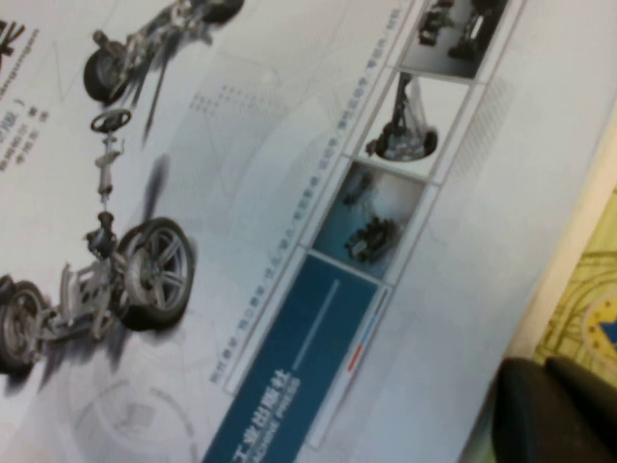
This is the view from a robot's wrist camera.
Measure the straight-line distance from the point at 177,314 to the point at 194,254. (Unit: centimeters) 1.6 centimeters
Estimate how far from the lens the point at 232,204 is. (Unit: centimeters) 15.0 centimeters
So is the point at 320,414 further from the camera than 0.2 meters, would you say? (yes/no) no
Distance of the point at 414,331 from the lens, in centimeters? 11.9 centimeters
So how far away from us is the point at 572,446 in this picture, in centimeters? 7.8 centimeters
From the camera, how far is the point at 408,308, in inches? 4.8 inches
